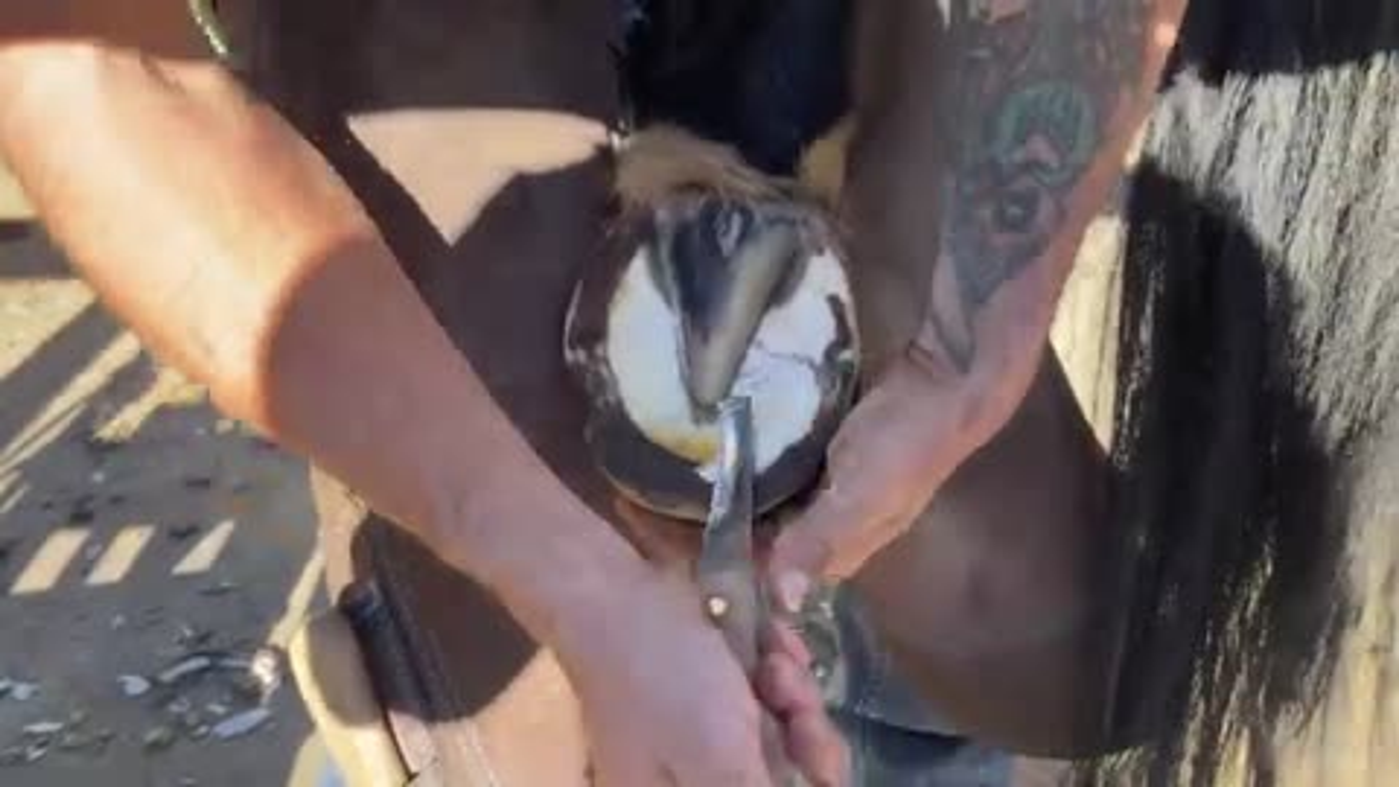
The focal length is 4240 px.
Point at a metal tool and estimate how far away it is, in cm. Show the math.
Location: (733, 540)
Edges: (733, 397), (744, 668)
Apparent size = √((744 - 733)² + (668 - 397)²) = 271 px
True size ≈ 12.5 cm
Distance from the camera = focal length · true size / apparent size = 4240 · 12.5 / 271 = 195.6 cm
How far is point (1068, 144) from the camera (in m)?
2.207
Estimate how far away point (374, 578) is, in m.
2.210
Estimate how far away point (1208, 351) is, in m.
2.335
